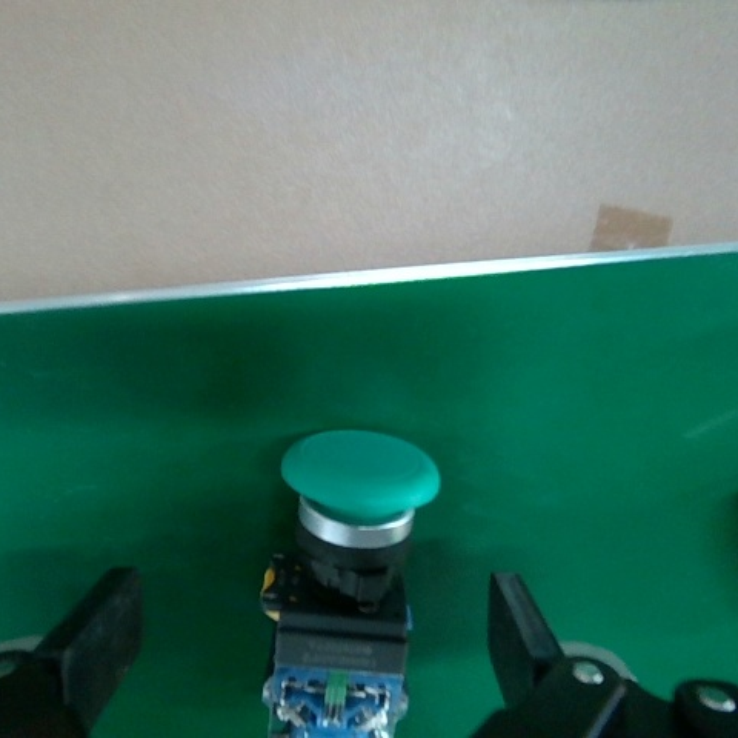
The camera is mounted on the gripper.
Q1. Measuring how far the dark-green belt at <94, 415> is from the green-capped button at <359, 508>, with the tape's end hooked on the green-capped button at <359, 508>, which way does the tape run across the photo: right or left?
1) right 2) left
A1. 2) left

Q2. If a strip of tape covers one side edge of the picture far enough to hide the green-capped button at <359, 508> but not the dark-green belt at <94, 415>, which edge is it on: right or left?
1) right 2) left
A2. 1) right

